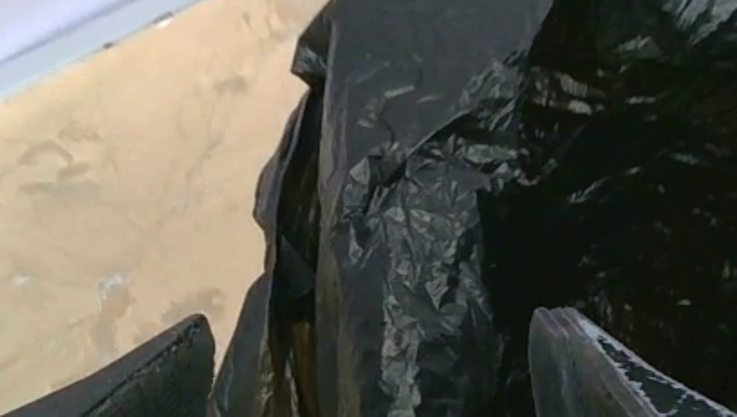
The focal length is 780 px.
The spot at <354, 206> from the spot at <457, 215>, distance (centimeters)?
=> approx. 2.2 centimeters
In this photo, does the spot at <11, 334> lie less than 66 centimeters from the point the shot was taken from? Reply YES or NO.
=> YES
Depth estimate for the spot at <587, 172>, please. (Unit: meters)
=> approx. 0.314 meters
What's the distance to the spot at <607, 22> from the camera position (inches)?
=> approx. 9.7 inches
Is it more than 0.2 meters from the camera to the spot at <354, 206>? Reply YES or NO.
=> NO
